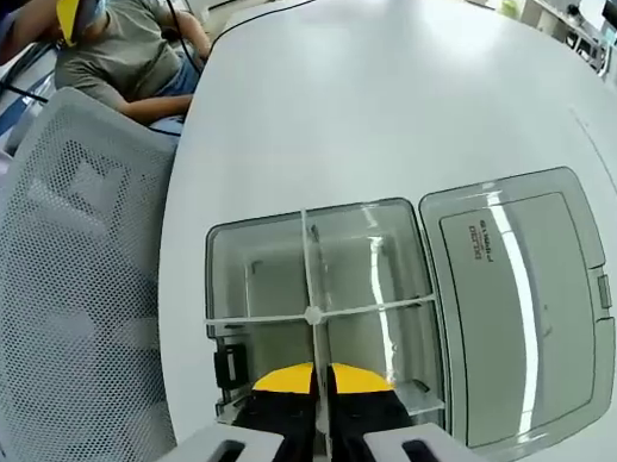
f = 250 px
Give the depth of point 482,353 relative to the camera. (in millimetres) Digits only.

94

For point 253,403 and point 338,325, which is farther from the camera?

point 338,325

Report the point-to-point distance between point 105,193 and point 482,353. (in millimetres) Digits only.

313

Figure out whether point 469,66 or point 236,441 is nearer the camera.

point 236,441

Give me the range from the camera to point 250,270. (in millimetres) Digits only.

171

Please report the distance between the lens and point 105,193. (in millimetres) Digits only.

181

